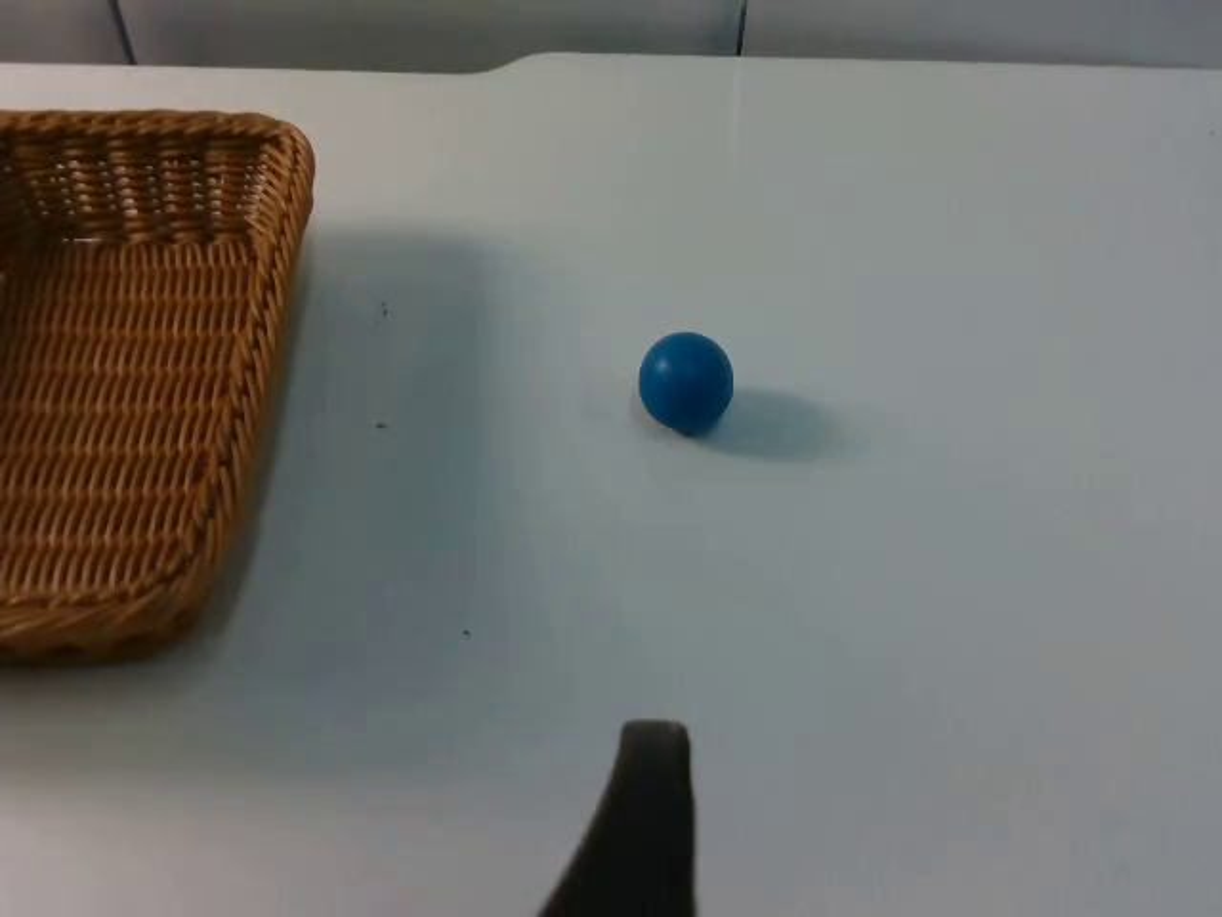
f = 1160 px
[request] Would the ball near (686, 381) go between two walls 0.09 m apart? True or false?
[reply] True.
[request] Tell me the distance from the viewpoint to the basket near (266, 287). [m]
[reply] 0.525 m.
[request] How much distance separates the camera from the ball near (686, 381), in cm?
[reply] 50.3 cm.
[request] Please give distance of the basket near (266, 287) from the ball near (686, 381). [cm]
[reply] 19.3 cm.
